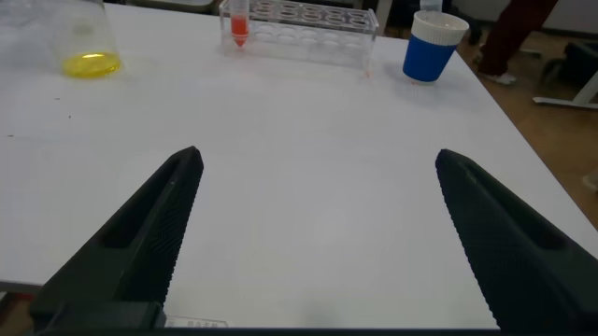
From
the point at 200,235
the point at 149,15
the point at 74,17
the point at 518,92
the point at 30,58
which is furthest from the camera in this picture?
the point at 518,92

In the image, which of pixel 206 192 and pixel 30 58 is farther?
pixel 30 58

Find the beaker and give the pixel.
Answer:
(83,42)

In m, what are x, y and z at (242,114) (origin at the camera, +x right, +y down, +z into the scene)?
(-0.069, -0.072, 0.385)

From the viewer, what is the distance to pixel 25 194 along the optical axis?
26.7cm

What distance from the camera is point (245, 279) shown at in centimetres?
23.1

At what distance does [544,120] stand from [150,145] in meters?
2.320

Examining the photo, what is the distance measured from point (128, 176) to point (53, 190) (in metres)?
0.062

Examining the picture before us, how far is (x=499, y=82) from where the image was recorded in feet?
7.245

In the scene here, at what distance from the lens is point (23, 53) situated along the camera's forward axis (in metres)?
0.440

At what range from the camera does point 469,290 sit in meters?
0.242

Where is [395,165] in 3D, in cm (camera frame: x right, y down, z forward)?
(11.2, -0.6, 34.1)

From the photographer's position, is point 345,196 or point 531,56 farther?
point 531,56

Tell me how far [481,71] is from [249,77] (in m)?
2.396

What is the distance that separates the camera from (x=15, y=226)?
24.4 cm

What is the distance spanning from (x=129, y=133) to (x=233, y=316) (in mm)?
240

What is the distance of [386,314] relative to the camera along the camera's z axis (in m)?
0.223

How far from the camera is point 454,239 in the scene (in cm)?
27.6
